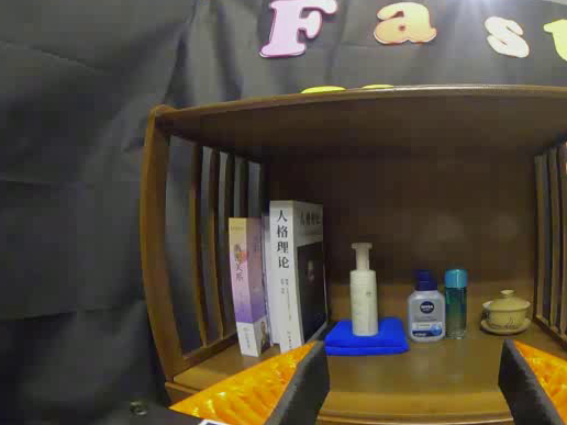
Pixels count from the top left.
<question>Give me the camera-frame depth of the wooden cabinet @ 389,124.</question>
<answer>430 millimetres</answer>
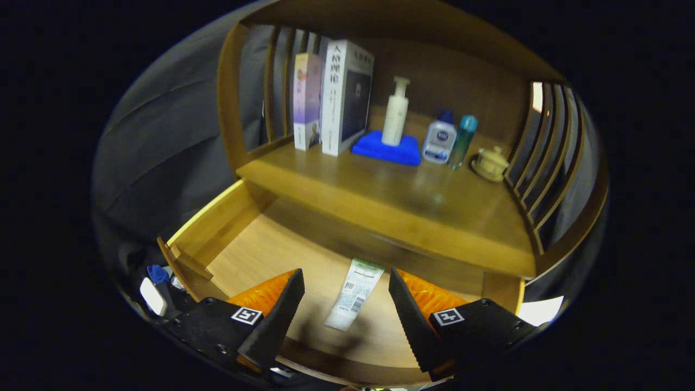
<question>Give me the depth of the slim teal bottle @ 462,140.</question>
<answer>292 millimetres</answer>
